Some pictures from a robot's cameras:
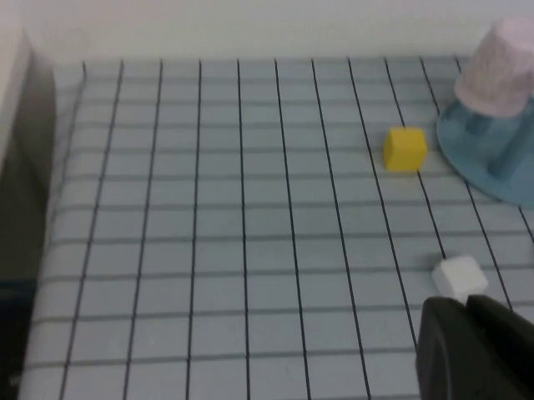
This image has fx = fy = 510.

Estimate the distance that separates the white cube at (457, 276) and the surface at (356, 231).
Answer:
4.6 in
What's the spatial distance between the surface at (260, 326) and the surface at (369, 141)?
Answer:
11.9 in
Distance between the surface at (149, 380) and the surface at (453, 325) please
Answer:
15.5 in
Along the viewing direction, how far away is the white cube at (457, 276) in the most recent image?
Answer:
20.2 in
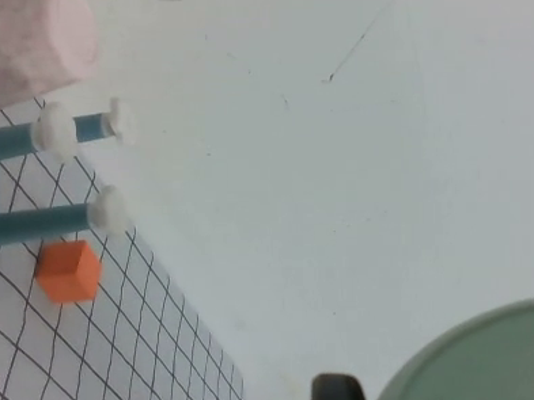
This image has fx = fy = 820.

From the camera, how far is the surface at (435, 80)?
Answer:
26.9 in
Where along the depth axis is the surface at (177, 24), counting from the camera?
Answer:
26.3 in
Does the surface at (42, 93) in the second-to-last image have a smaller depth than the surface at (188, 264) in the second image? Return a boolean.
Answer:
true
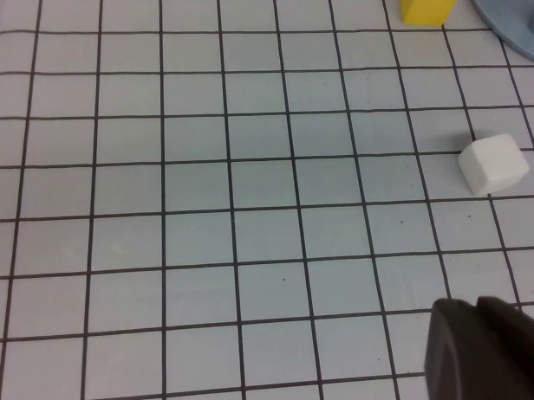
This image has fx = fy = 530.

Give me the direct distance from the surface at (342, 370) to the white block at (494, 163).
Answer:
8.0 in
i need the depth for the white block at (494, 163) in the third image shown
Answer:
16.6 in
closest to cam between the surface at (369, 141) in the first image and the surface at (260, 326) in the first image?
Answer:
the surface at (260, 326) in the first image
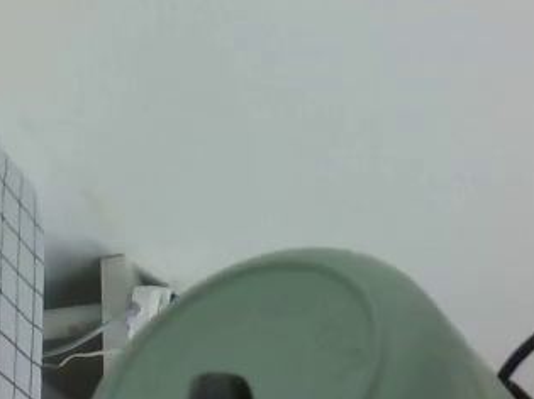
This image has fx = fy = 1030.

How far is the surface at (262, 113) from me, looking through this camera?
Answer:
26.2 in
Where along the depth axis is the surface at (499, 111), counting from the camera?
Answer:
27.2 in
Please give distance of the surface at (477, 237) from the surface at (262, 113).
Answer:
9.3 in
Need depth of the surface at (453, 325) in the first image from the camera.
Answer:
3.9 in
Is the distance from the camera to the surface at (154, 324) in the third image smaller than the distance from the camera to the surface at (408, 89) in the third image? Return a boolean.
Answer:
true
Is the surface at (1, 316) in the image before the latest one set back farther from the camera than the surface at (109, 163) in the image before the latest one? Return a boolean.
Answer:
false
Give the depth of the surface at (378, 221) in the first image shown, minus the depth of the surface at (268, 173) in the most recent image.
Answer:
-5.3 in
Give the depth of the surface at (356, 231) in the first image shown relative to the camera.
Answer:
22.4 in
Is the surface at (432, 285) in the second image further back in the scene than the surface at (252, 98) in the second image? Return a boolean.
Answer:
true
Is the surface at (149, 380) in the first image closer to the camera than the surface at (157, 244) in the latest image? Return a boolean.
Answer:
true
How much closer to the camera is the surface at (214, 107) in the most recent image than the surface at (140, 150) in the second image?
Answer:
4.4 in
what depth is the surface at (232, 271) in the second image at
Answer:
34.8 in
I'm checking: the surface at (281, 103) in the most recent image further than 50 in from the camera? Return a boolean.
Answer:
false
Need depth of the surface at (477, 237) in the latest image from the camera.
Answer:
31.9 in
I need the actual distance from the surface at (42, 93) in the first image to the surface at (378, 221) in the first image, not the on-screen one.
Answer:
20.0 in
